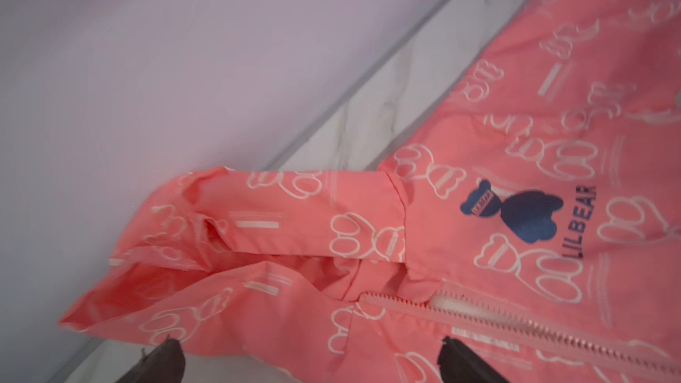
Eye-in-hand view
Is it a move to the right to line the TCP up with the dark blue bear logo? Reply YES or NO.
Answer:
YES
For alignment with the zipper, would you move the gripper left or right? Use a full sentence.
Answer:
Measured against the claw, the zipper lies right.
